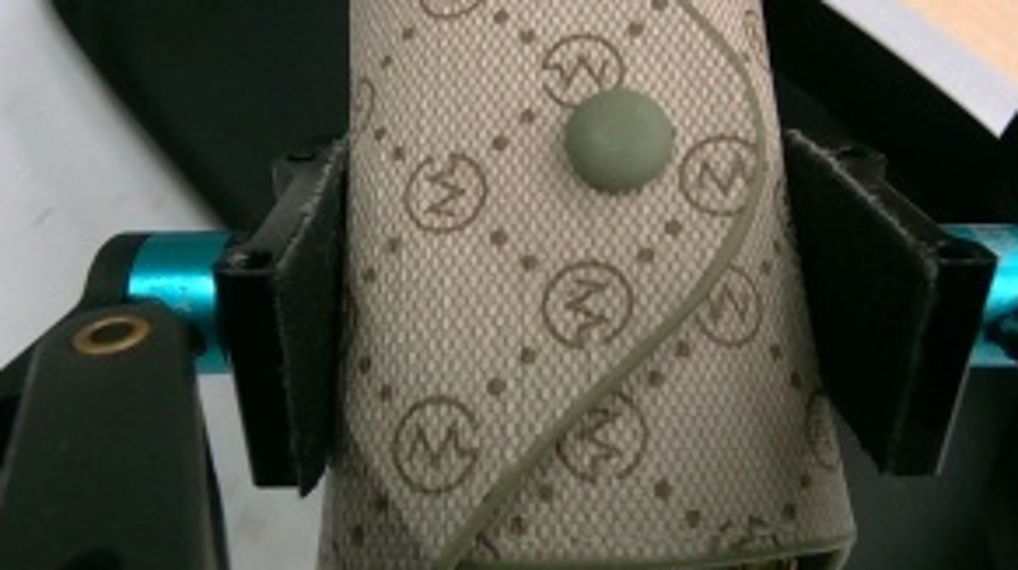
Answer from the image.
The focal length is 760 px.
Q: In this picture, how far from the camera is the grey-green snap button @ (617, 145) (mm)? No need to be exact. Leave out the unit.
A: 85
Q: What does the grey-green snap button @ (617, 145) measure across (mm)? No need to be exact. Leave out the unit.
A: 12
